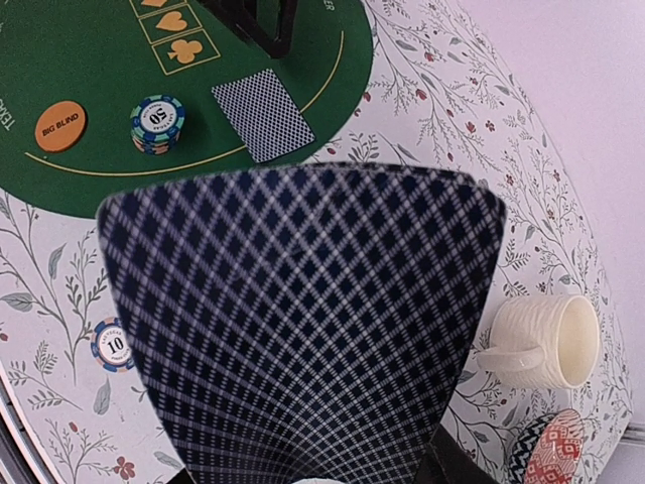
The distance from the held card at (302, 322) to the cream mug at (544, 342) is 0.29 m.
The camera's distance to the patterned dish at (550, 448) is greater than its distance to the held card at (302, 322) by 0.24 m.
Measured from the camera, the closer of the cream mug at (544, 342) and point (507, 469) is the cream mug at (544, 342).
